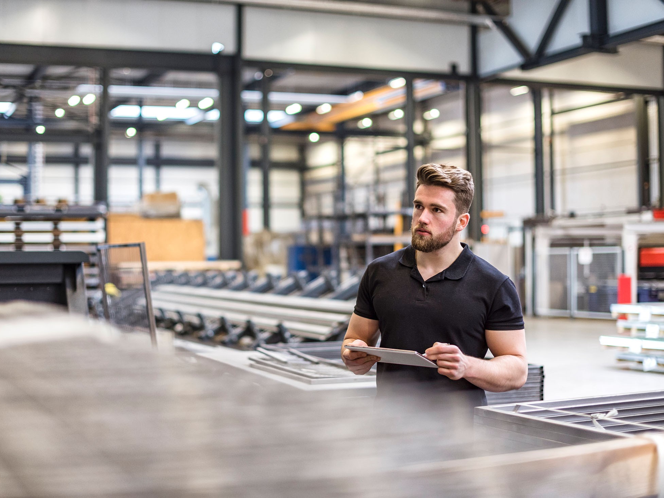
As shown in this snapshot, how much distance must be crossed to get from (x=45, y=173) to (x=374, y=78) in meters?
14.8

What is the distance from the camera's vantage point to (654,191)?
564 inches

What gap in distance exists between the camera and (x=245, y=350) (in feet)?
15.7

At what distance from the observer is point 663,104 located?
12.8 metres

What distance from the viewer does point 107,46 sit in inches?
394

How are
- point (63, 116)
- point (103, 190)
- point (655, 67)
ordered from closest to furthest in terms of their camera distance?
point (103, 190) → point (655, 67) → point (63, 116)

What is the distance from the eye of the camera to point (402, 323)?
203 centimetres

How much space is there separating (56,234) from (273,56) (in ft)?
15.3

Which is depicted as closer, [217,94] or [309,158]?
[217,94]

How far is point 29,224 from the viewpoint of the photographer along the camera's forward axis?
767 cm

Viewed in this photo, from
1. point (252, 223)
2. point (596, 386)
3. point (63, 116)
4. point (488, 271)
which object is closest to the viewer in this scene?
point (488, 271)

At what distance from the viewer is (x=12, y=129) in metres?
18.4

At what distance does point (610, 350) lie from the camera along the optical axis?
27.6 feet

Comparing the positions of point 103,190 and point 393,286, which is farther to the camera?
point 103,190

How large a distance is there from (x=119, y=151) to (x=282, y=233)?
26.6 feet

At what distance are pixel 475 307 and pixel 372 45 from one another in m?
10.0

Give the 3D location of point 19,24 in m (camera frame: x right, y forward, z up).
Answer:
(-4.16, 9.64, 2.98)

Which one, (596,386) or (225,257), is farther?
(225,257)

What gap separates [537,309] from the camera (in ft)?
43.8

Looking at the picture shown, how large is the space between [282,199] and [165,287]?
17.6 m

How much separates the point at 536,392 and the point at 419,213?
3.09 feet

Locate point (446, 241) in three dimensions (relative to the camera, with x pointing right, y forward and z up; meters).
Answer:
(0.32, 2.01, 0.02)

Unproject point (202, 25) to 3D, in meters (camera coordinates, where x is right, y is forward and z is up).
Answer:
(-1.86, 10.48, 3.22)
